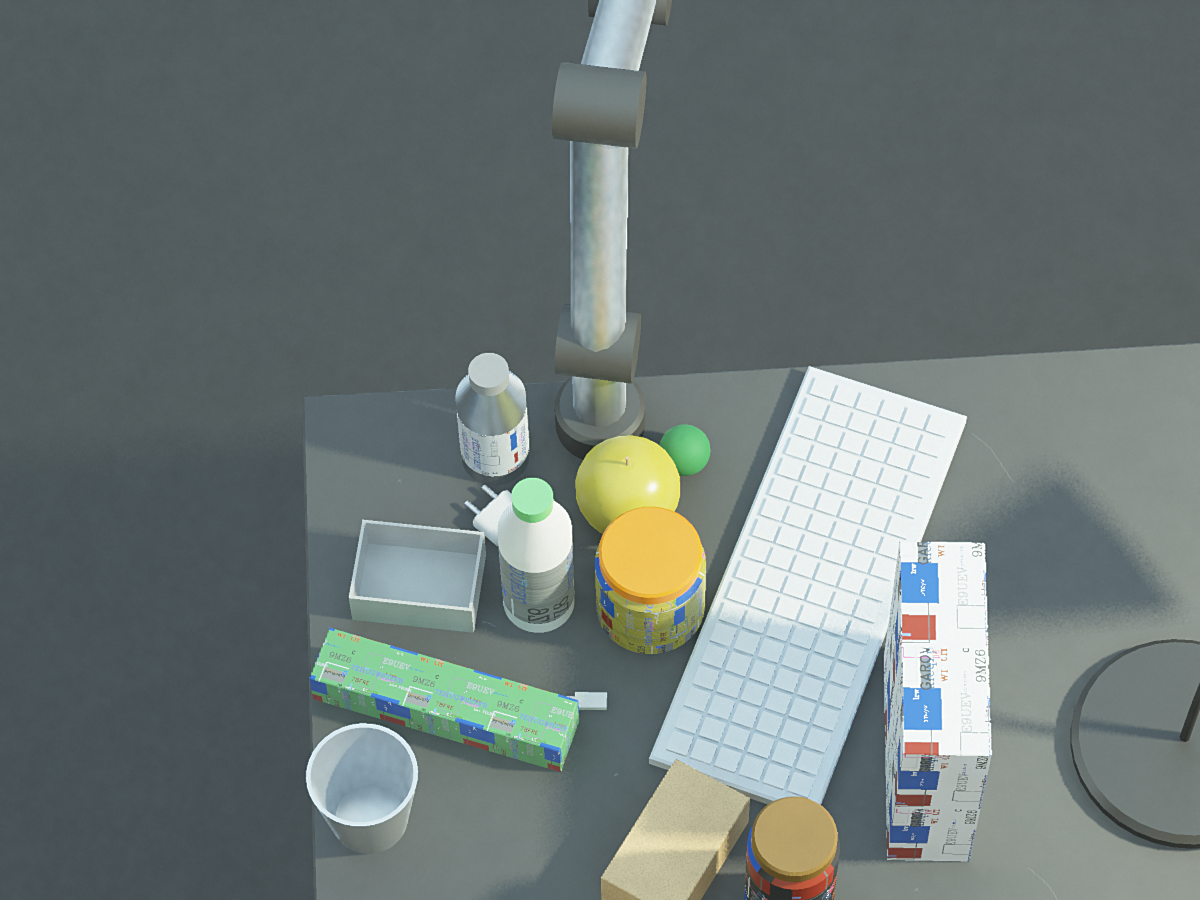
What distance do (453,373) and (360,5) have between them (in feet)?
1.580

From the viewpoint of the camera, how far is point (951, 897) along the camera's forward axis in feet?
8.357

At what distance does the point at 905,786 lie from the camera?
8.016ft

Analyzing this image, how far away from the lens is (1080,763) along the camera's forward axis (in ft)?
8.465

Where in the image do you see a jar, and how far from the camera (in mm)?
[792,852], 2407 mm

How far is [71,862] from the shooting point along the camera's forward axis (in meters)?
3.365

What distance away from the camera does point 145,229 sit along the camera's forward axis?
3713 mm

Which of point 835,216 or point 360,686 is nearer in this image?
point 360,686

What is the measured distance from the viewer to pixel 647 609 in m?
2.576

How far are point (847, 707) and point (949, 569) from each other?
190 millimetres

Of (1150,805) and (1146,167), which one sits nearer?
(1150,805)

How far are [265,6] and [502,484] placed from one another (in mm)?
1279

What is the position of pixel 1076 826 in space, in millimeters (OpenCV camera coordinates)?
(350, 276, 2573)

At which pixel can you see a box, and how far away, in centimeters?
(445, 699), 258.7 centimeters

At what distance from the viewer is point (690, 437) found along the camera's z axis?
105.91 inches

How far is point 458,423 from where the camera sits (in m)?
2.670

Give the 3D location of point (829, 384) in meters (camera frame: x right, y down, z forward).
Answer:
(0.179, -0.051, 2.737)

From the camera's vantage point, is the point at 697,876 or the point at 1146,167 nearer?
the point at 697,876

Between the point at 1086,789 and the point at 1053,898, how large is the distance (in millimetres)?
87
